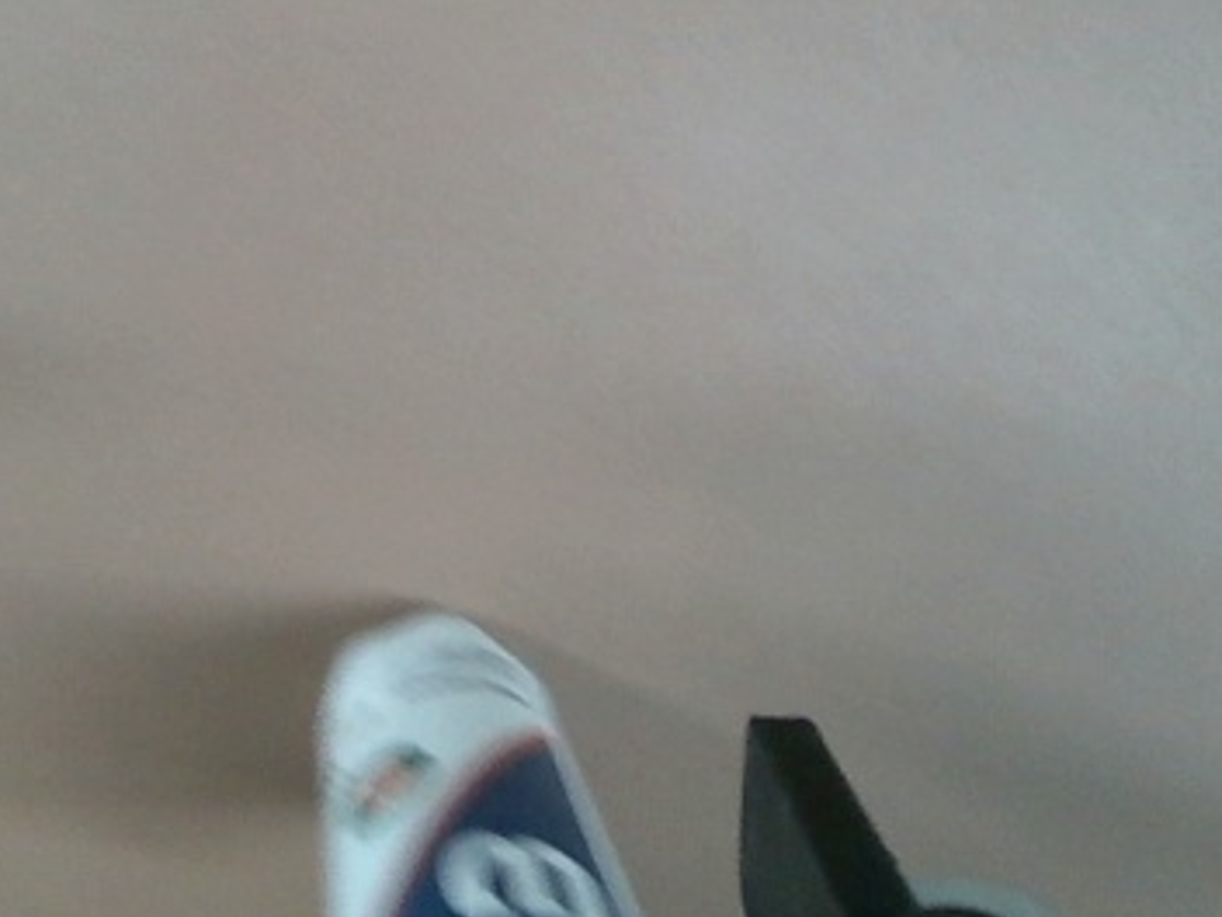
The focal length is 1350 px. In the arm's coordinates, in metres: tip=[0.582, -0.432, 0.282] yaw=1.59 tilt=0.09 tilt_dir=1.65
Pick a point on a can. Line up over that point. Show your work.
Can: at (477, 897)
Spot straight below the gripper: (323, 402)
Offset right in the picture ~ 0.029 m
Offset up in the picture ~ -0.082 m
Picture right, in the arm's axes = (cos(yaw), sin(yaw)) = (cos(1.59), sin(1.59)) = (-0.019, 1.000)
Picture up, in the arm's axes = (-sin(yaw), cos(yaw)) = (-1.000, -0.019)
Move = offset right * picture right + offset up * picture up = 0.029 * (-0.019, 1.000) + (-0.082) * (-1.000, -0.019) = (0.081, 0.031) m
New position = tip + move = (0.582, -0.432) + (0.081, 0.031) = (0.663, -0.401) m
Length of the move = sqrt(0.081**2 + 0.031**2) = 0.087 m
Lined up already (within 0.02 m)? 0.087 >= 0.02, so no
